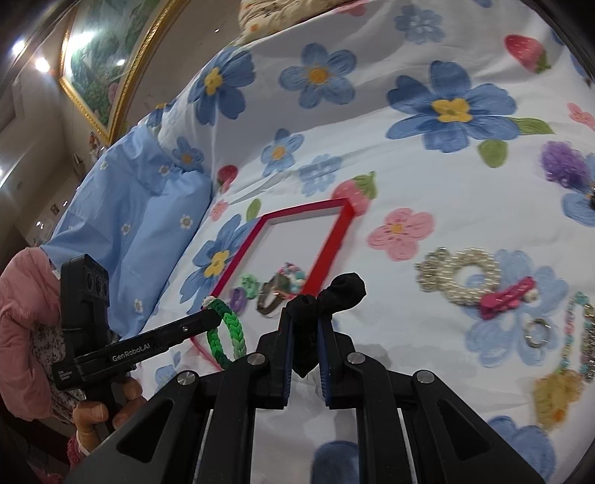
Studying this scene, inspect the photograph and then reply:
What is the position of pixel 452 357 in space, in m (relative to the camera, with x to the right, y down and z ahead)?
(0.119, 0.081, 0.141)

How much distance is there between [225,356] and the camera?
0.19 metres

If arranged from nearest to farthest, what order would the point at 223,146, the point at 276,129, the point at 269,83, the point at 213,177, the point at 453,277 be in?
the point at 453,277
the point at 269,83
the point at 276,129
the point at 223,146
the point at 213,177

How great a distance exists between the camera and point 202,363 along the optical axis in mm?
299

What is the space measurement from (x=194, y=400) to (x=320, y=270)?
0.23 metres

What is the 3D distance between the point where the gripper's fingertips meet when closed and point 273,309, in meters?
0.18

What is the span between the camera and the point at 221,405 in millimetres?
52

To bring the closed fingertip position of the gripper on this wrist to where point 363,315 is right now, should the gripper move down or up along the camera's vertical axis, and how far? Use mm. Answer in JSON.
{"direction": "down", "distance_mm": 25}

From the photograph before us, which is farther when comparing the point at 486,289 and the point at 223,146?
the point at 223,146

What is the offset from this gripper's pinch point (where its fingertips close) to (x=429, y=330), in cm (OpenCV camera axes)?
(10.9, 2.8, 3.9)

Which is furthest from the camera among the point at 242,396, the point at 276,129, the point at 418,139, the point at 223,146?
the point at 223,146

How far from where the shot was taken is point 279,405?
6.3 cm

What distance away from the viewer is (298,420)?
0.561ft

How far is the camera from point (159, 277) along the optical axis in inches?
24.39

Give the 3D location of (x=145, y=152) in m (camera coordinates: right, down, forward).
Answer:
(-0.646, -0.425, 0.712)

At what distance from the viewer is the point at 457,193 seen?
0.23 meters

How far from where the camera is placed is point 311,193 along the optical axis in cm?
46.6

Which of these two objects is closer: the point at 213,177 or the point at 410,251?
the point at 410,251

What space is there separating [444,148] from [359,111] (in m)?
0.23

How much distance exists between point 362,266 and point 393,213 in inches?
3.34

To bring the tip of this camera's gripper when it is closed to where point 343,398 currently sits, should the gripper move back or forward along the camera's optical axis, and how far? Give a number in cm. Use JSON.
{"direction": "back", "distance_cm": 6.6}

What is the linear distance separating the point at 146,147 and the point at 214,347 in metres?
0.94

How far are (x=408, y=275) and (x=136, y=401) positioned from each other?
0.30m

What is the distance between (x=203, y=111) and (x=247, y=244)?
0.46 metres

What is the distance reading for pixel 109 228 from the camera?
2.062ft

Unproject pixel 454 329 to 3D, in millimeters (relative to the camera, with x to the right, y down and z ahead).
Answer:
(127, 62, 154)

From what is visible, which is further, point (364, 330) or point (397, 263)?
point (397, 263)
